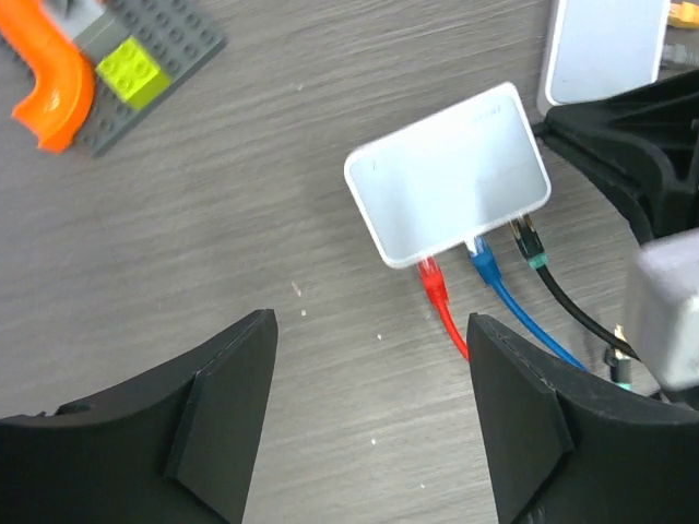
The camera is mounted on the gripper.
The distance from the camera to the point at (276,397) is 0.336 meters.
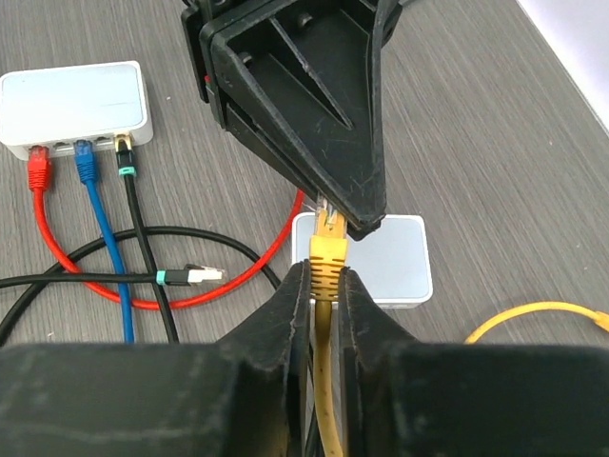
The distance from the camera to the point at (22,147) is 0.320 meters.
